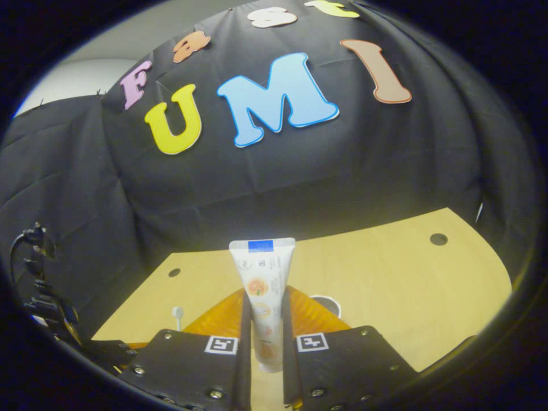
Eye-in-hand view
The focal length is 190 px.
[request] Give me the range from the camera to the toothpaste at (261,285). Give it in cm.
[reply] 12 cm
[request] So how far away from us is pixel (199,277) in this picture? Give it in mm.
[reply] 482 mm
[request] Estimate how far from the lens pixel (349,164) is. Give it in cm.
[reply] 49 cm
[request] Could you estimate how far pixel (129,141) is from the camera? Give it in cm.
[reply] 67 cm
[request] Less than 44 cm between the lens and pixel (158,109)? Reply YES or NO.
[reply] NO
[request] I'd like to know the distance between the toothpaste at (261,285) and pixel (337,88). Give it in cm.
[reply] 56 cm
